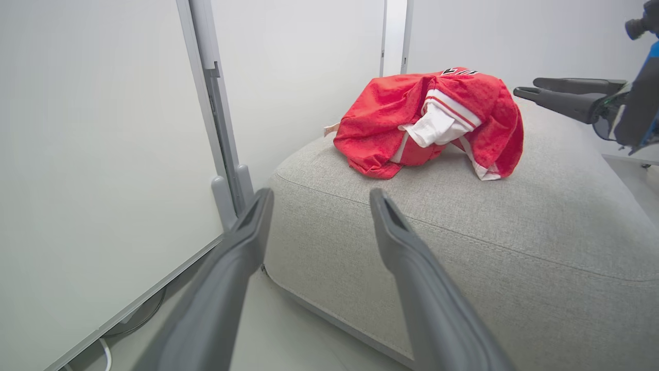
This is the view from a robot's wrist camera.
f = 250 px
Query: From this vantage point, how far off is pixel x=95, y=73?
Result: It's roughly 0.383 m from the lens.
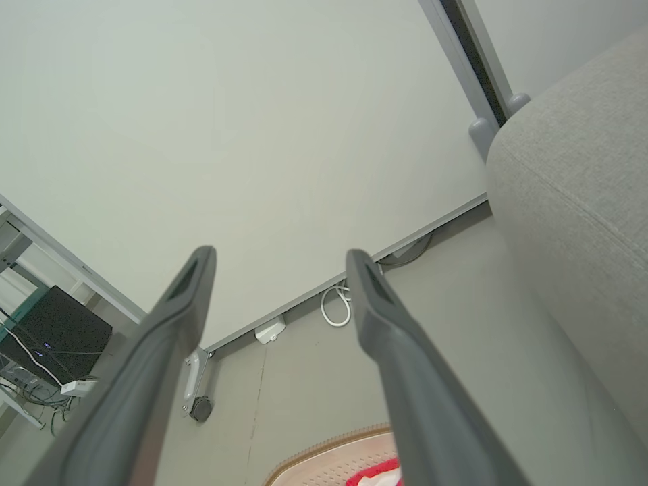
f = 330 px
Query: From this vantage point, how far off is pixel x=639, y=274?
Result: It's roughly 0.234 m from the lens.
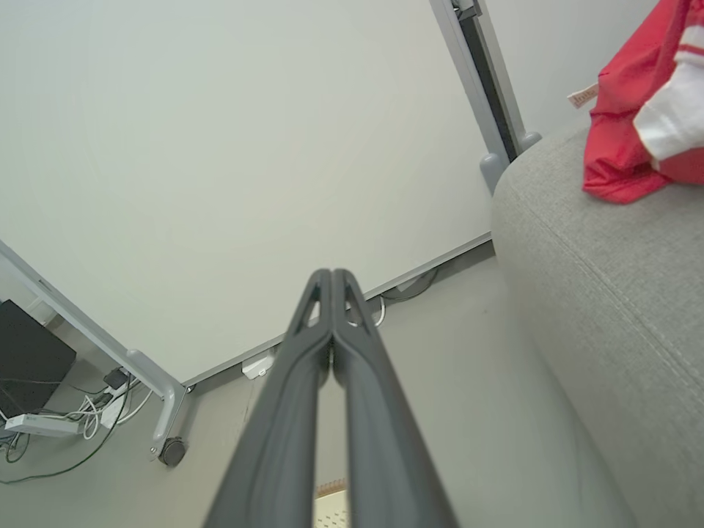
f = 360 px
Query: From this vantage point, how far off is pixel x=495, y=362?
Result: It's roughly 0.652 m from the lens.
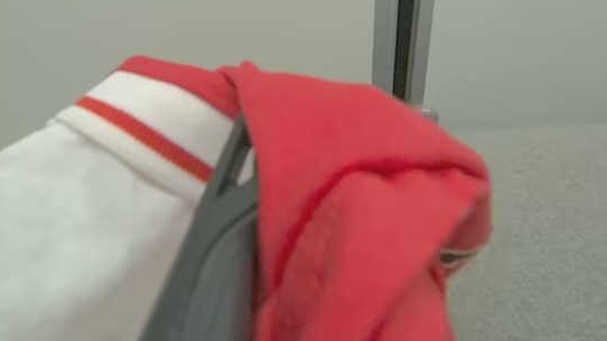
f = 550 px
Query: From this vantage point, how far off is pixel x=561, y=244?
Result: It's roughly 0.343 m from the lens.
